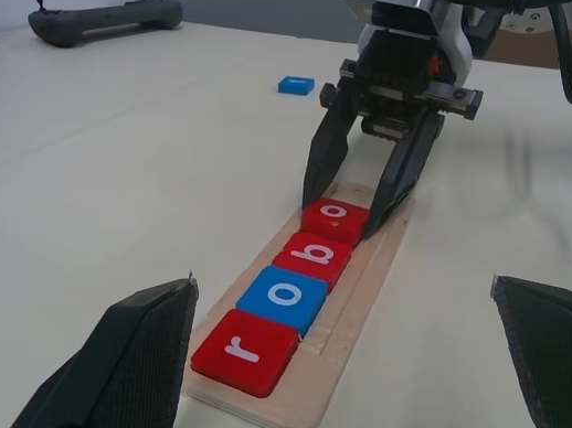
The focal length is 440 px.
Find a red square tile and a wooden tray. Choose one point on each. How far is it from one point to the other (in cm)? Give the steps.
Red square tile: pixel (246, 353), depth ≈ 16.0 cm
Wooden tray: pixel (293, 412), depth ≈ 14.8 cm
Offset across the image ≈ 2.4 cm
Depth offset = 16.0 - 14.8 = 1.2 cm
Distance = √(offset across the image² + depth offset²) = √(2.4² + 1.2²) = 2.7 cm
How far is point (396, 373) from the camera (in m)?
0.169
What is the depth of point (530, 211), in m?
0.272
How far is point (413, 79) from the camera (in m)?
0.233
